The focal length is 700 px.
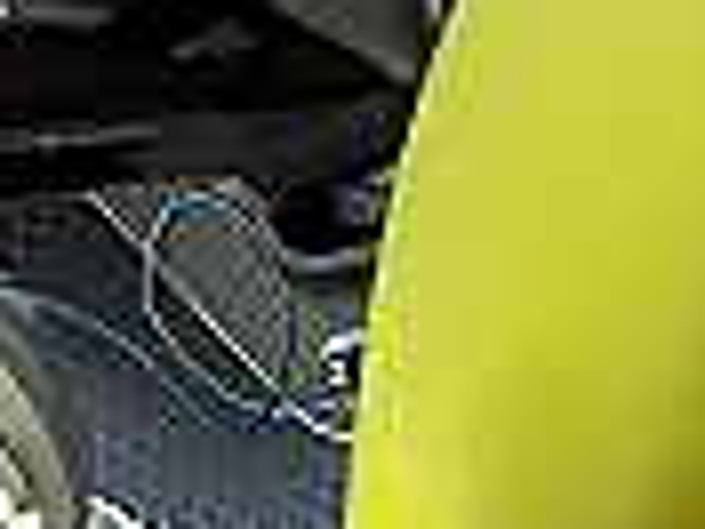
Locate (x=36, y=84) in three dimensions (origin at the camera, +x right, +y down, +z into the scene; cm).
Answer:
(-8.4, -4.8, 20.2)

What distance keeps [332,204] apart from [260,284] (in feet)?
0.278

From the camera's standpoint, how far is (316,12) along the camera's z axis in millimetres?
313

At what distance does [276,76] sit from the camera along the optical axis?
29.0cm

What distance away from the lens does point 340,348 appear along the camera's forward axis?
508 millimetres

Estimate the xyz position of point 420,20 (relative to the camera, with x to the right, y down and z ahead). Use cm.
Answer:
(3.4, -11.9, 34.5)

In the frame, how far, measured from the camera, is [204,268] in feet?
1.860

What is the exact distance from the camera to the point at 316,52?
313 mm

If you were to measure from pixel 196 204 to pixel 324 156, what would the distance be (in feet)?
0.600

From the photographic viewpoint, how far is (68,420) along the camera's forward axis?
0.660 meters

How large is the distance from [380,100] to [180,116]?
0.147m

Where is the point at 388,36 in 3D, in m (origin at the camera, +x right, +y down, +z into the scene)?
(0.018, -0.109, 0.342)

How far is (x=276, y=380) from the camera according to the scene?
54.9 cm

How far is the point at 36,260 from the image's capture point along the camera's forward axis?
820 mm

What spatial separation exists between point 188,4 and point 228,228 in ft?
0.929

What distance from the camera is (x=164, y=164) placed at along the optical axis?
1.107ft
